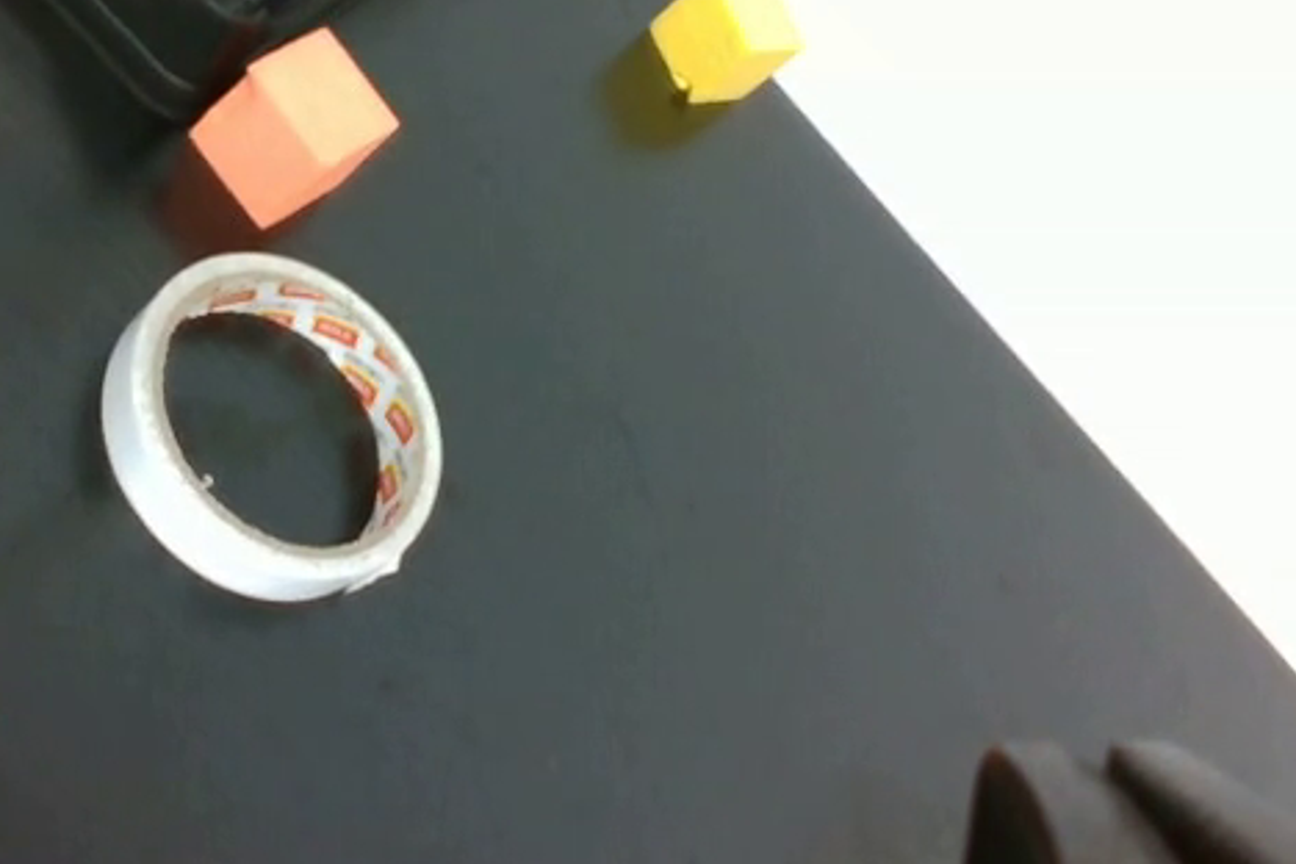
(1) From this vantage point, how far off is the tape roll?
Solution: 19.1 inches.
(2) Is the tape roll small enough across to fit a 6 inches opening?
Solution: Yes.
